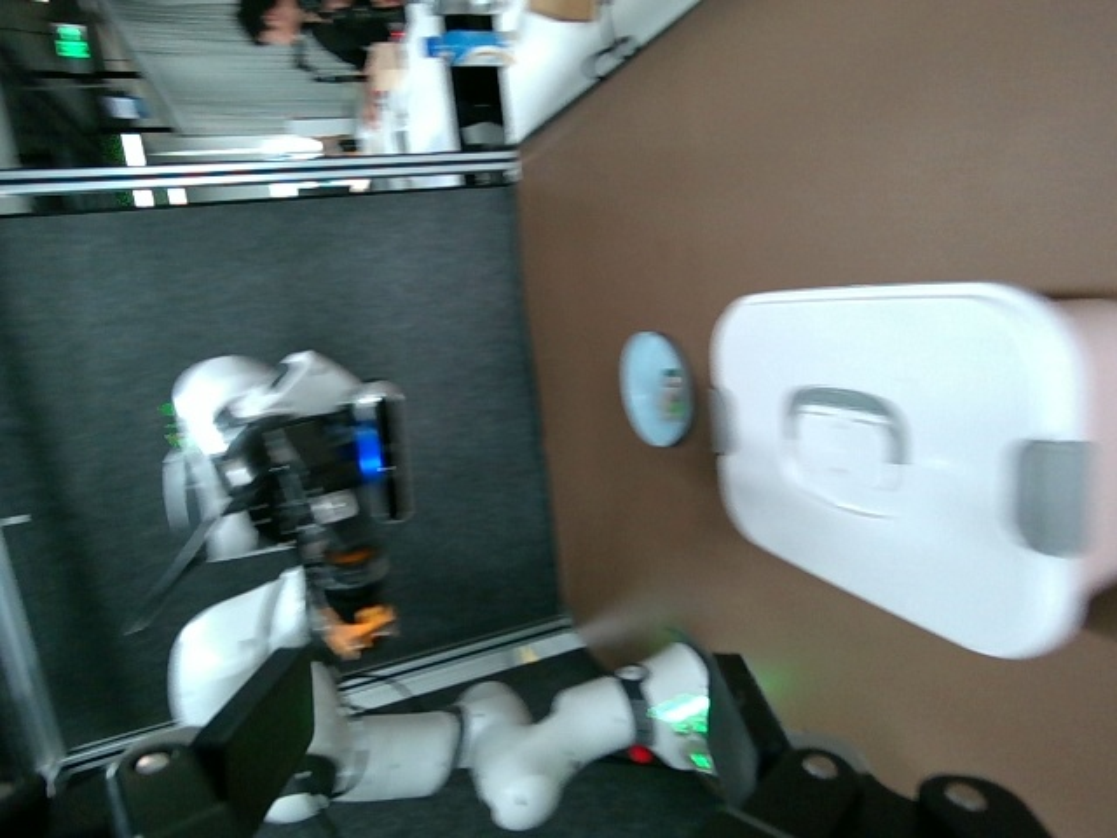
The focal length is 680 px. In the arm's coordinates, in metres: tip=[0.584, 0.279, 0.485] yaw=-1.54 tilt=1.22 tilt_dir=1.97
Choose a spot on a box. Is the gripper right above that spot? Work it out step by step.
Box: pixel (908, 465)
Going straight down, the gripper lands: right of the image
Gap right in the image ≈ -0.166 m
Gap up in the image ≈ -0.108 m
Image right, in the arm's axes = (cos(yaw), sin(yaw)) = (cos(-1.54), sin(-1.54)) = (0.031, -1.000)
Image up, in the arm's axes = (-sin(yaw), cos(yaw)) = (1.000, 0.031)
Move = gap right × image right + gap up × image up = -0.166 × (0.031, -1.000) + (-0.108) × (1.000, 0.031) = (-0.113, 0.163) m
Goal = tip + move = (0.584, 0.279) + (-0.113, 0.163) = (0.471, 0.442) m
Distance to move = √((-0.113)² + 0.163²) = 0.198 m
Lined up (within 0.02 m)? 0.198 ≥ 0.02, so no
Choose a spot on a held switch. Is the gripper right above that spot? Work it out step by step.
Held switch: pixel (358, 618)
Going straight down, the gripper lands: right of the image
Gap right in the image ≈ -0.269 m
Gap up in the image ≈ -0.202 m
Image right, in the arm's axes = (cos(yaw), sin(yaw)) = (cos(-1.54), sin(-1.54)) = (0.031, -1.000)
Image up, in the arm's axes = (-sin(yaw), cos(yaw)) = (1.000, 0.031)
Move = gap right × image right + gap up × image up = -0.269 × (0.031, -1.000) + (-0.202) × (1.000, 0.031) = (-0.210, 0.263) m
Goal = tip + move = (0.584, 0.279) + (-0.210, 0.263) = (0.374, 0.542) m
Distance to move = √((-0.210)² + 0.263²) = 0.337 m
Lined up (within 0.02 m)? 0.337 ≥ 0.02, so no
